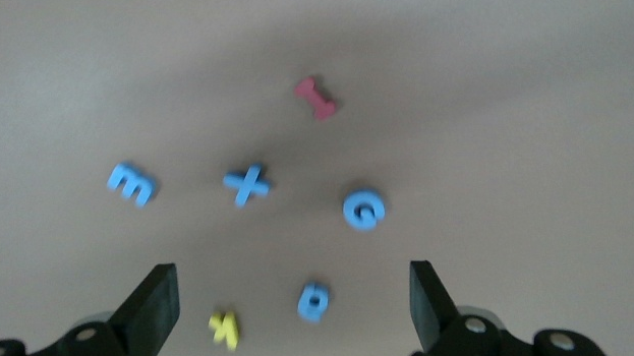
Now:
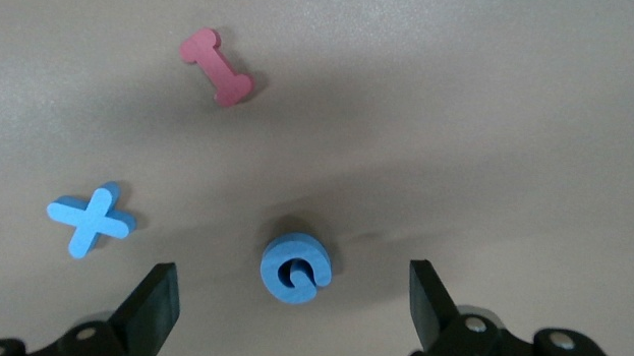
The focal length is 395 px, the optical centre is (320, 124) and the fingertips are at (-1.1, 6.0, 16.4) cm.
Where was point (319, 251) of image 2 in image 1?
[377, 198]
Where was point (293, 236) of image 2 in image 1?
[361, 190]
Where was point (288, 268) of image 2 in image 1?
[359, 208]
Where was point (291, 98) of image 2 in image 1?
[357, 112]
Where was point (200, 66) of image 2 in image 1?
[305, 98]
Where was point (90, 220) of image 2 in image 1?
[246, 185]
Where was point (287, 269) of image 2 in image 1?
[358, 209]
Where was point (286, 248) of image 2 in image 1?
[357, 198]
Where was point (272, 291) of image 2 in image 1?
[350, 222]
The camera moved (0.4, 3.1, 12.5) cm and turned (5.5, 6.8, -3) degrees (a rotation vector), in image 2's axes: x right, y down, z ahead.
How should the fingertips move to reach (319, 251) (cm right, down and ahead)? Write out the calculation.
In image 1: (377, 198)
Lens distortion: small, but the parallax is too slight for a reliable depth
Depth ≈ 16.6 cm
Right of the camera = (x - centre x) * depth / focal length = (319 - 320) * 16.6 / 395 = 0.0 cm
Down from the camera = (y - centre y) * depth / focal length = (251 - 124) * 16.6 / 395 = 5.3 cm
Offset = (right, down, depth) - fingertips = (0.0, 5.3, 16.6) - (-1.1, 6.0, 16.4) = (1.1, -0.7, 0.2) cm
Between the fingers? yes
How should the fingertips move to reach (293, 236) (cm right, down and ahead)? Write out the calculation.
In image 1: (361, 190)
Lens distortion: small, but the parallax is too slight for a reliable depth
Depth ≈ 17.3 cm
Right of the camera = (x - centre x) * depth / focal length = (293 - 320) * 17.3 / 395 = -1.2 cm
Down from the camera = (y - centre y) * depth / focal length = (236 - 124) * 17.3 / 395 = 4.9 cm
Offset = (right, down, depth) - fingertips = (-1.2, 4.9, 17.3) - (-1.1, 6.0, 16.4) = (-0.1, -1.1, 0.9) cm
Between the fingers? maybe
